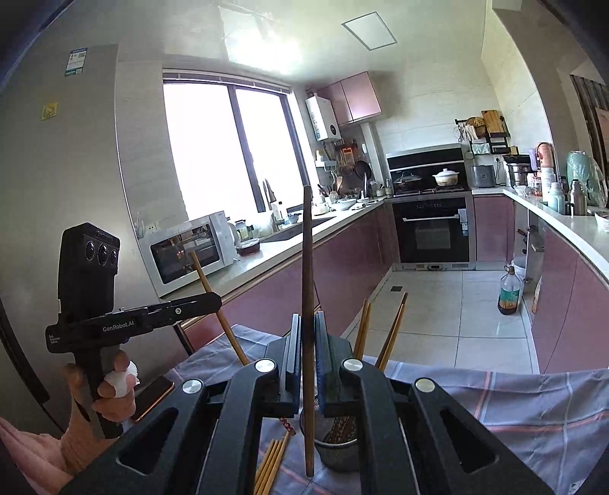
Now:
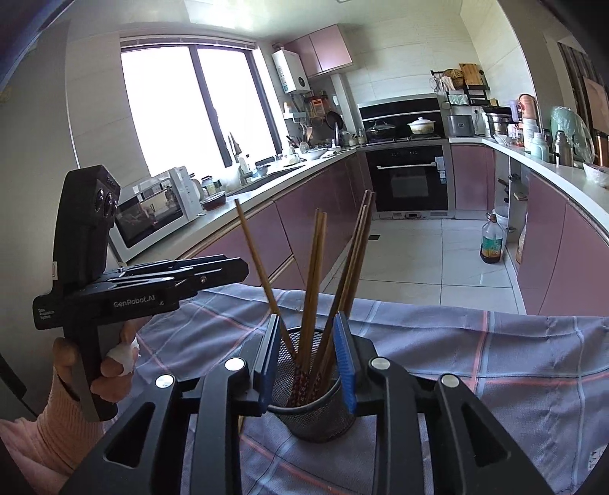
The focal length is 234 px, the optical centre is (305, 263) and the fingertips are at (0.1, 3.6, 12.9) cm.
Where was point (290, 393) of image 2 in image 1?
[328, 434]
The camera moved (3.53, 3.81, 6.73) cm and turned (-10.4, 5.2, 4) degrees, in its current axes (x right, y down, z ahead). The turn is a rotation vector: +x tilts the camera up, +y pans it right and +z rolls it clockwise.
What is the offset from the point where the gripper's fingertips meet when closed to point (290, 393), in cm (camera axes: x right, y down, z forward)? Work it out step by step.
In image 1: (328, 434)
Lens distortion: too large to triangulate
Depth ~ 21.1 cm
Right of the camera ~ -1.6 cm
Down from the camera ~ 13.1 cm
From the fingertips = (right, down, depth) - fingertips = (-1.6, 13.1, 21.1) - (0.1, 3.6, 12.9) = (-1.7, 9.5, 8.2) cm
Would closing now pinch that exact spot? no
